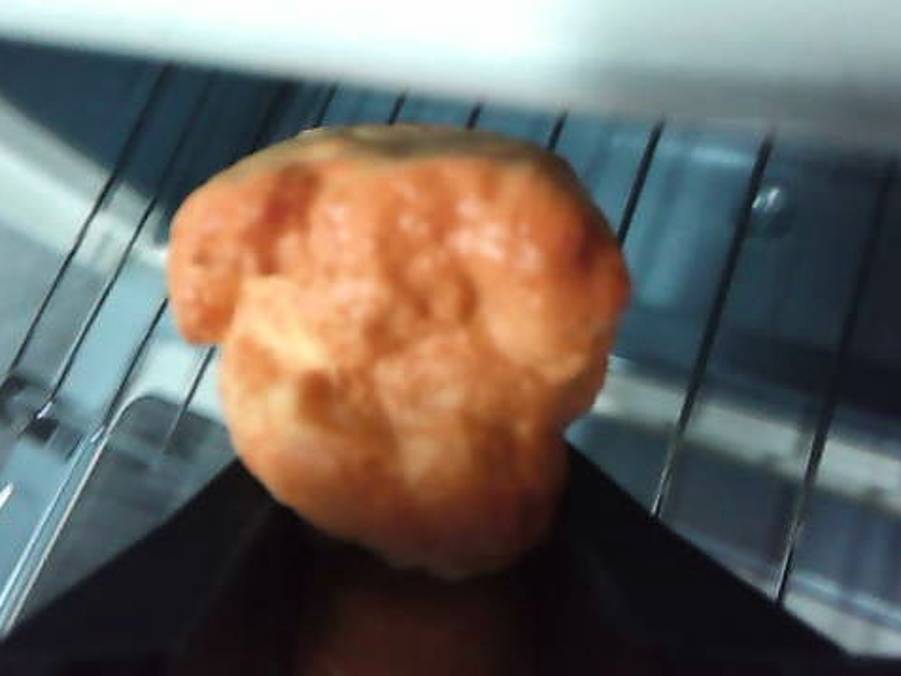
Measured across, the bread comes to 45 mm.
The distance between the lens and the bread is 79 mm.
